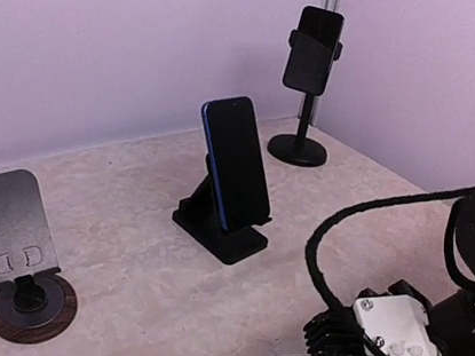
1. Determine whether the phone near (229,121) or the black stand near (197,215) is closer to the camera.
the phone
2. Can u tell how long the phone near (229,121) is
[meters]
~0.143 meters
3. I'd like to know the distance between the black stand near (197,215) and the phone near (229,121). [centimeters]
~14.1 centimeters
